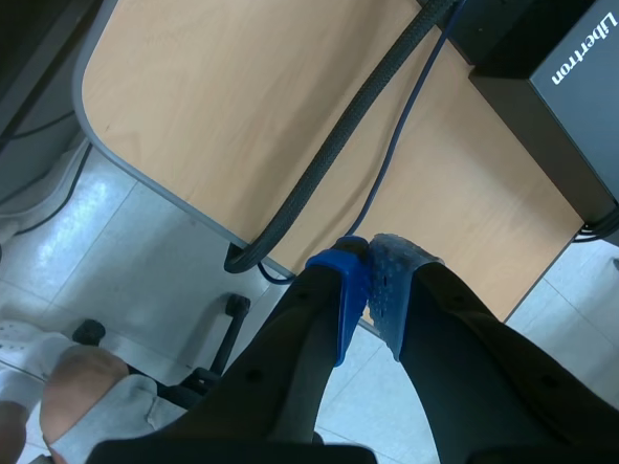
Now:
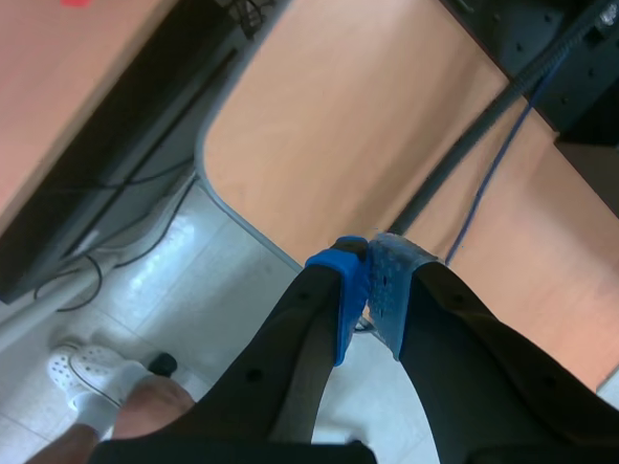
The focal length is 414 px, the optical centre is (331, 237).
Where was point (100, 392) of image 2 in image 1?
[18, 368]
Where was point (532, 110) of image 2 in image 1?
[447, 41]
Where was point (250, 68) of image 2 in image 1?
out of view
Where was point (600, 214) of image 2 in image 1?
[513, 148]
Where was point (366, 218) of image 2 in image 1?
[279, 167]
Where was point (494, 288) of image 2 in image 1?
[415, 228]
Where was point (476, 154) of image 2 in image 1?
[391, 90]
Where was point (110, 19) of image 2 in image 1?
out of view
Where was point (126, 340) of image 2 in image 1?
[42, 311]
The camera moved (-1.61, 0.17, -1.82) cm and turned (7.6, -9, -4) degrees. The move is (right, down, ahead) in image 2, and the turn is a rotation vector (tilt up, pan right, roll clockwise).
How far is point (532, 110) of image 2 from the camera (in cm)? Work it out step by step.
In image 1: (447, 41)
Lens distortion: small
With the camera's turn undone = (447, 41) rotated by (-7.6, 9, 4) degrees = (525, 106)
Disparity in x = 525 − 532 = -7 px, too small to triangulate
Depth by eye ≈ 35.3 cm
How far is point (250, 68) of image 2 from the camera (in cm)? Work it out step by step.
In image 1: out of view, so can't triangulate
Depth by eye ≈ 33.2 cm
